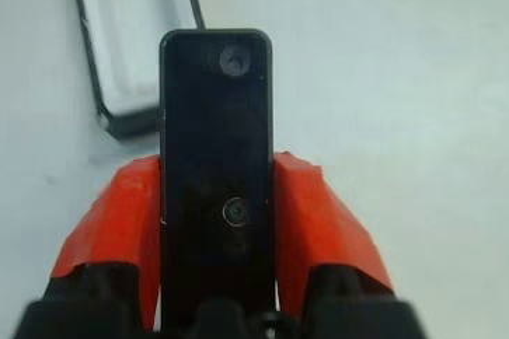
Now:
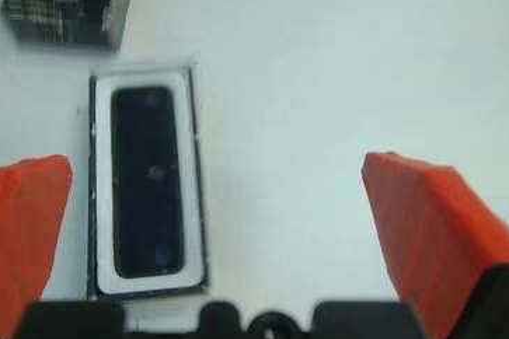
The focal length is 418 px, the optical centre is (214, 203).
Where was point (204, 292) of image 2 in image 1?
hidden
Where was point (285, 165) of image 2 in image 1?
out of view
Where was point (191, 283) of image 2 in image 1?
hidden
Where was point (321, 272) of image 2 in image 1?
[342, 67]
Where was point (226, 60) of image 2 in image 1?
out of view
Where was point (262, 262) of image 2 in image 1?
[276, 70]
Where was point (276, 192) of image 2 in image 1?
out of view
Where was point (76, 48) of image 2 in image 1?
out of view
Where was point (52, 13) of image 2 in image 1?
out of view
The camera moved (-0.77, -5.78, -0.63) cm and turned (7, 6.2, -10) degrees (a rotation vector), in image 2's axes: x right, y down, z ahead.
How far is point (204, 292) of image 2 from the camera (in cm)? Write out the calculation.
In image 1: hidden, so can't triangulate
Depth: about 16.8 cm
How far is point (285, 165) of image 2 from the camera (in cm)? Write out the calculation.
In image 1: out of view, so can't triangulate
Depth: about 20.5 cm
